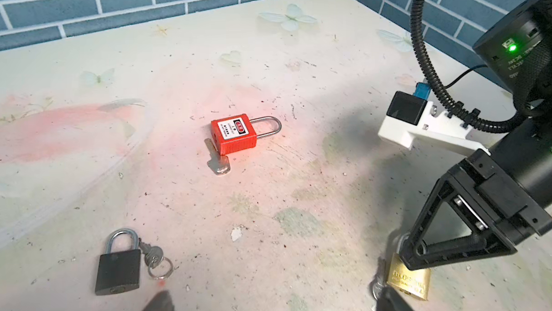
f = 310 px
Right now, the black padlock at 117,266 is 21.2 centimetres from the gripper tips.
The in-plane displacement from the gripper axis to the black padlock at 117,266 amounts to 12.6 centimetres left and 12.3 centimetres down.
